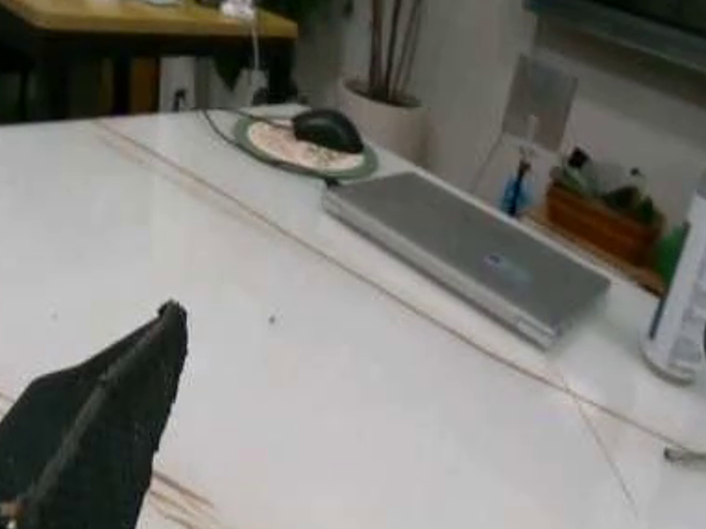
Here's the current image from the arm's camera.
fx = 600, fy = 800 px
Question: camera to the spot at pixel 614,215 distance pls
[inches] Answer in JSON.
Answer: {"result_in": 77.9}

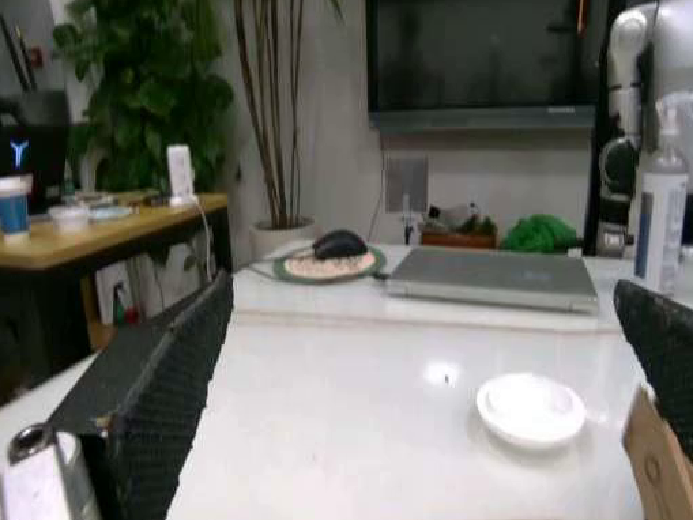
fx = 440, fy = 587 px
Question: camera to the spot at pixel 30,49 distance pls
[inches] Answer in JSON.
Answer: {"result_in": 121.5}

